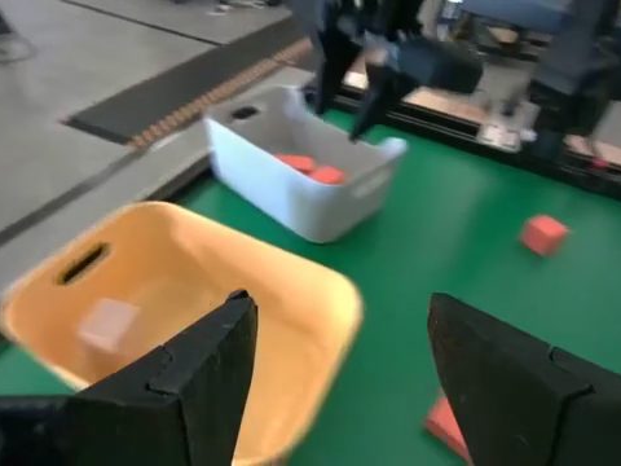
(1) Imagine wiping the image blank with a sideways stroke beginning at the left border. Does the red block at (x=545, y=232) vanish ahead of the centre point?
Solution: no
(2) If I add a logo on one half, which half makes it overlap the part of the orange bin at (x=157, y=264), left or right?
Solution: left
